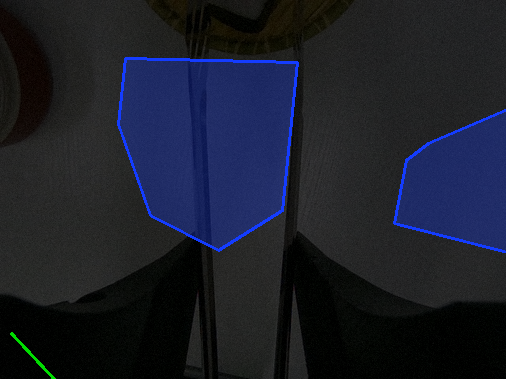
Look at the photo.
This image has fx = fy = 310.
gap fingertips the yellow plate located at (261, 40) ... 0.14 metres
